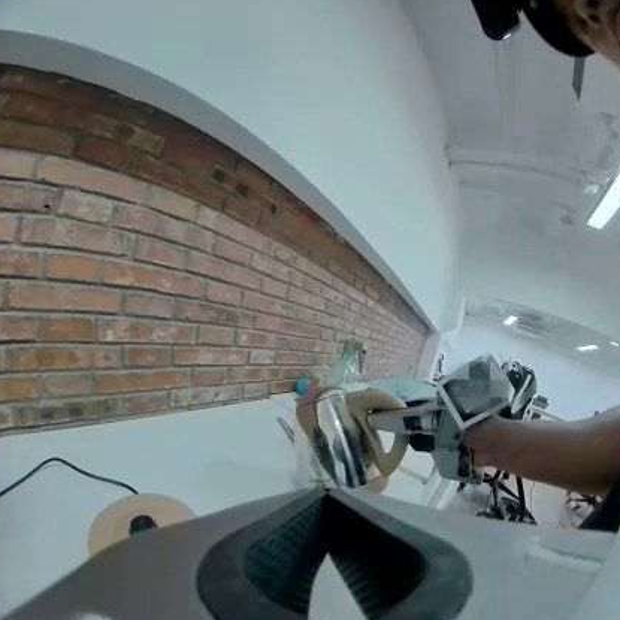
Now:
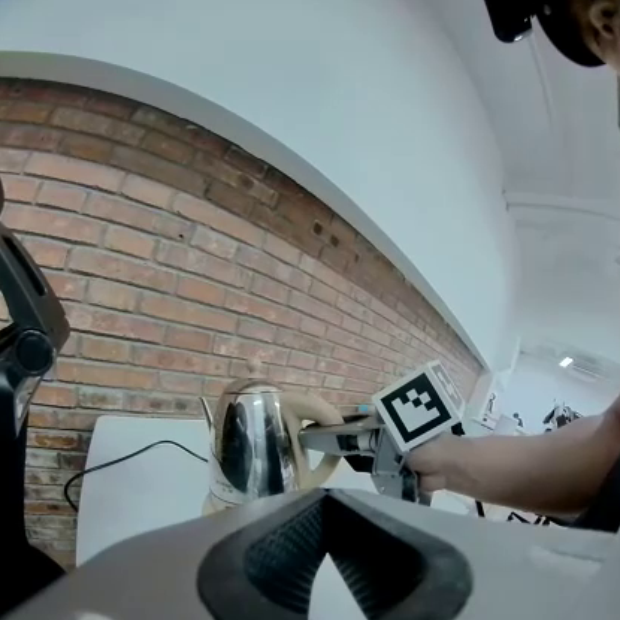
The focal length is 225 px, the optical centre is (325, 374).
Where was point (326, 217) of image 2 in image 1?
[229, 162]
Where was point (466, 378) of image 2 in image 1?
[414, 340]
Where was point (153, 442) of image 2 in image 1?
[40, 463]
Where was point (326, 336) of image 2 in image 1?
[243, 304]
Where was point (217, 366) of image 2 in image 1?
[106, 357]
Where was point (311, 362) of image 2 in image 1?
[228, 336]
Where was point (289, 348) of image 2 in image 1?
[195, 323]
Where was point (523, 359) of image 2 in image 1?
[469, 318]
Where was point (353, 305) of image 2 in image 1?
[273, 265]
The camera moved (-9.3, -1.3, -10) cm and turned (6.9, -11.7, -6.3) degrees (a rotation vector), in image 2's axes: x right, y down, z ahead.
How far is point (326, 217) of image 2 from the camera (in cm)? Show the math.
Match in image 1: (229, 162)
Lens distortion: too large to triangulate
Estimated depth ≈ 62.6 cm
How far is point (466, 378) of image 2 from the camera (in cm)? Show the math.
Match in image 1: (414, 340)
Lens distortion: too large to triangulate
Estimated depth ≈ 239.0 cm
